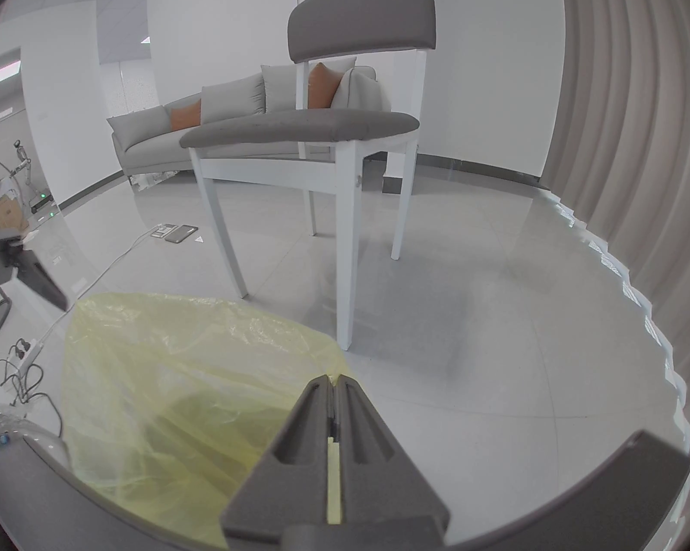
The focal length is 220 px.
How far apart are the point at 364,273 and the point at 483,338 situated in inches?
14.86

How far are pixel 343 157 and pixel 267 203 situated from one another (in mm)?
979

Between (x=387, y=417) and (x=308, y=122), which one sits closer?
(x=308, y=122)

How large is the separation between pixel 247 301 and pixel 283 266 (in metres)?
0.170

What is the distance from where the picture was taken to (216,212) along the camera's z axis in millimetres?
436

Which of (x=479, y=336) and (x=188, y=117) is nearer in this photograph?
(x=479, y=336)

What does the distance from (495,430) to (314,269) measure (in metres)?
0.618

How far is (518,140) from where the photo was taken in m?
1.270

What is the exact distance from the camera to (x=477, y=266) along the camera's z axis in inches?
27.91

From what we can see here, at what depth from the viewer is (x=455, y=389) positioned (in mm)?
413

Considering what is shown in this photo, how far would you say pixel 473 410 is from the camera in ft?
1.233

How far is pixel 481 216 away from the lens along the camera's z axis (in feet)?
3.267

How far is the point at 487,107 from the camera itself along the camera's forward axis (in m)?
1.202

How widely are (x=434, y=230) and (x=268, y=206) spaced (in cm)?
79.3

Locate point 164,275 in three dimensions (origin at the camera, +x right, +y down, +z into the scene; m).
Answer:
(-0.649, 0.008, 0.662)

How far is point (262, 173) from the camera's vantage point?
30.1 centimetres

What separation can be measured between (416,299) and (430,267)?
159 mm

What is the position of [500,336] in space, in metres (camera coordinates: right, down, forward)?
(0.397, 0.159, 0.500)

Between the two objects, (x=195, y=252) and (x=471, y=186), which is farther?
(x=471, y=186)

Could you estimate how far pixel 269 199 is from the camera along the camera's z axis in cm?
113.6

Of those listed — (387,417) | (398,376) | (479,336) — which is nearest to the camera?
(387,417)

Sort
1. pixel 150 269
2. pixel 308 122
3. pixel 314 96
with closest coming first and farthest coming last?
pixel 308 122 → pixel 150 269 → pixel 314 96

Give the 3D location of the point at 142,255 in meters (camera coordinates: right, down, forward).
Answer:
(-0.885, -0.075, 0.751)
